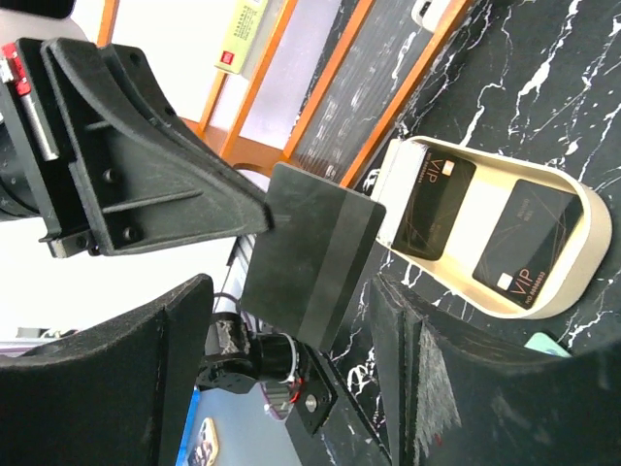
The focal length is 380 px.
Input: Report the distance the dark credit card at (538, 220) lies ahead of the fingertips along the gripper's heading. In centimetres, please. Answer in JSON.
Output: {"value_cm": 9.7}
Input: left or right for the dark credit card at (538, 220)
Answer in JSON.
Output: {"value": "right"}
